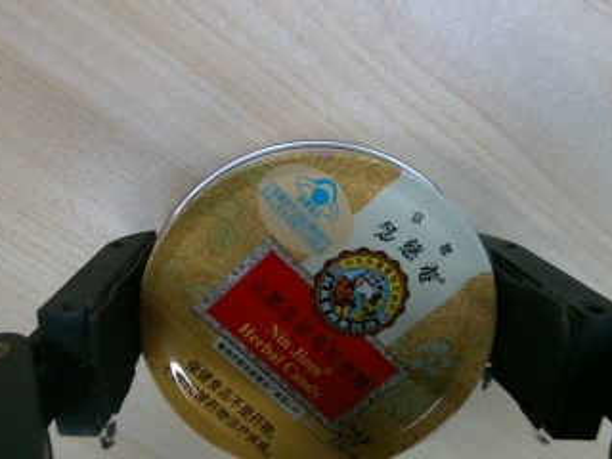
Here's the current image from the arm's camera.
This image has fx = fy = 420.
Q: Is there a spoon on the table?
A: No, there isn't.
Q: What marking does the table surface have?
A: Pale wood grain
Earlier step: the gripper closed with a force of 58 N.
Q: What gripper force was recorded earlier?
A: 58 N
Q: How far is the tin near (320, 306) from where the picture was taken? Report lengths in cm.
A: Around 6.9 centimetres.
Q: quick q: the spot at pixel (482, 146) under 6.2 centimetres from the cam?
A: No.
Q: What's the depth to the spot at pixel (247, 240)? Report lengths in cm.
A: Around 6.6 centimetres.
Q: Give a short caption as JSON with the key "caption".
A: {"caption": "A round gold tin of Nin Jiom Herbal Candy between black gripper fingers"}
